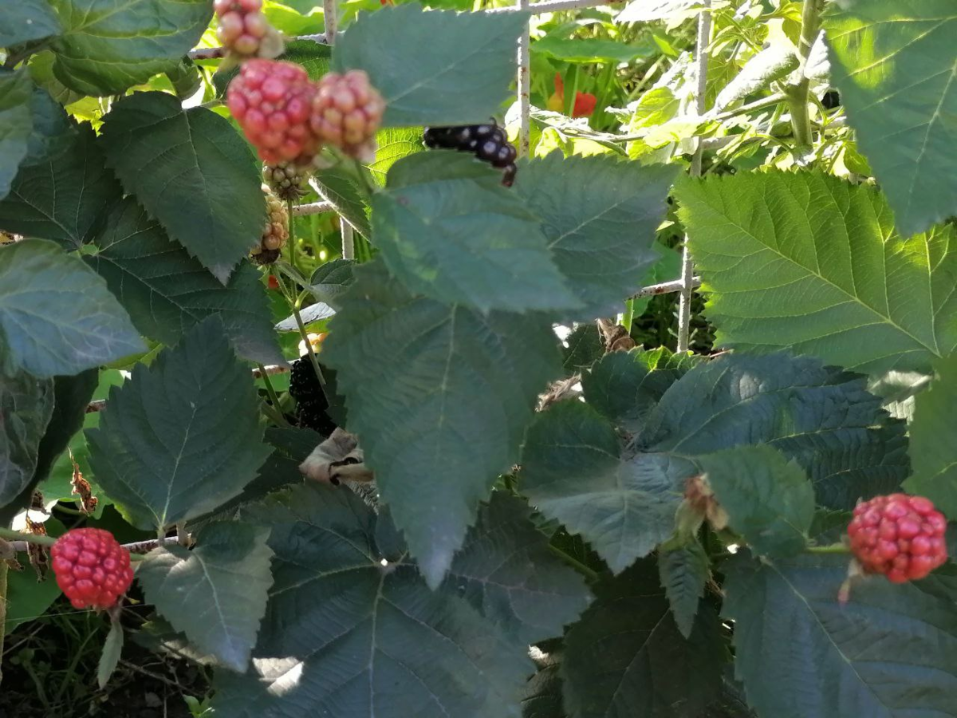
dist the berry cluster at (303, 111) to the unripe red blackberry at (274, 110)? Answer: about 0.6 cm
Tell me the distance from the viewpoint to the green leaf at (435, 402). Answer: about 33.2 cm
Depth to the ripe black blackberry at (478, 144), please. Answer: about 34.2 cm
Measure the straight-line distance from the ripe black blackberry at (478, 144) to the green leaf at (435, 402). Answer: about 6.2 cm
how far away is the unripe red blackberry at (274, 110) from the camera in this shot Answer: about 27.8 cm
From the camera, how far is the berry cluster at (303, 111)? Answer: about 27.9 cm
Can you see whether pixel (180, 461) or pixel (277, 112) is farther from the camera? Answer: pixel (180, 461)
